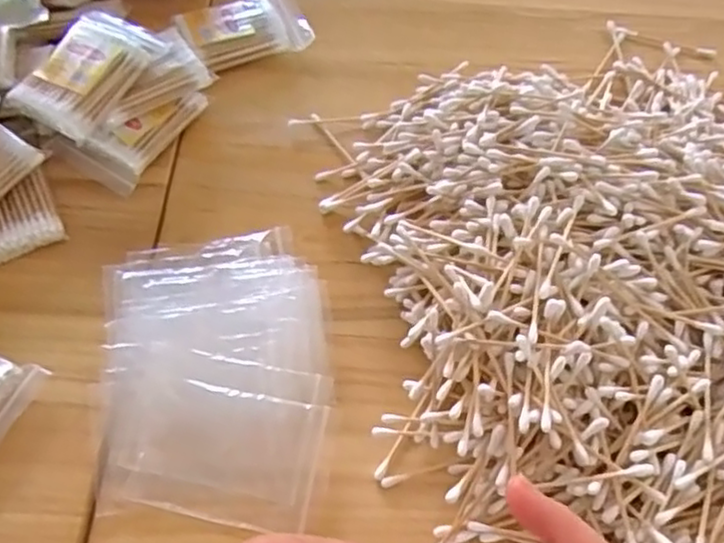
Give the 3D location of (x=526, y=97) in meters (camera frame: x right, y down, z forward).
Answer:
(0.103, -0.109, 0.435)

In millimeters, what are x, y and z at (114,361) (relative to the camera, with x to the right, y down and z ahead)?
(-132, 48, 356)

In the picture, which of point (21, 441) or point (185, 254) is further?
point (185, 254)

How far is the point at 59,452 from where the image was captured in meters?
0.339

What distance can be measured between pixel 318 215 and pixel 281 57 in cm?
13.6

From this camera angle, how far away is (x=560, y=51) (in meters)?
0.515

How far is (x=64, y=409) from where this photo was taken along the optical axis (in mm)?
349

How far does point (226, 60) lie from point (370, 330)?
0.741ft

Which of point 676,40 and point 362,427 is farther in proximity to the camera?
point 676,40

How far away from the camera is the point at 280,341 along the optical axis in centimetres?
36.5

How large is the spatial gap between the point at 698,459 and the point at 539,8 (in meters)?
0.364

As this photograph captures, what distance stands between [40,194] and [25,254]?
0.039 meters

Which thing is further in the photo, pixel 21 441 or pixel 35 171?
pixel 35 171

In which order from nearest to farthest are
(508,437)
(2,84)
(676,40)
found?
(508,437)
(2,84)
(676,40)

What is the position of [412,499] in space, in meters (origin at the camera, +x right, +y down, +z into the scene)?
(0.026, 0.117, 0.348)

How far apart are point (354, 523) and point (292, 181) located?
0.218 m

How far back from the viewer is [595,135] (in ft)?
1.360

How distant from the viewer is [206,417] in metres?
0.347

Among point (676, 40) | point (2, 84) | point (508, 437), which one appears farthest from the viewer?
point (676, 40)

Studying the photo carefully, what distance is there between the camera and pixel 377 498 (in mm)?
347

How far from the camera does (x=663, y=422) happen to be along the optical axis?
338 millimetres

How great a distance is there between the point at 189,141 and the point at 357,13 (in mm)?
174

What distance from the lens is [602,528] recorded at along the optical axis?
0.324 metres
